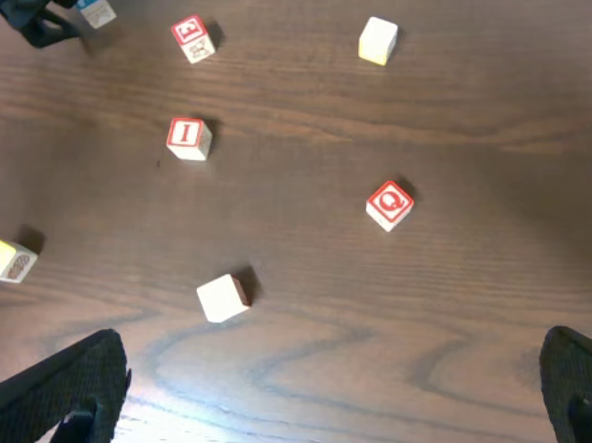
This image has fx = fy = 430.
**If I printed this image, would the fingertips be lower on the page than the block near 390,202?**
yes

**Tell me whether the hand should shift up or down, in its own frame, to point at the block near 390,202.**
down

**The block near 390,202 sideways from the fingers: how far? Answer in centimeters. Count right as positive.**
+5.4

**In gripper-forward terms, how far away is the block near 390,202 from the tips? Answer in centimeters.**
26.9

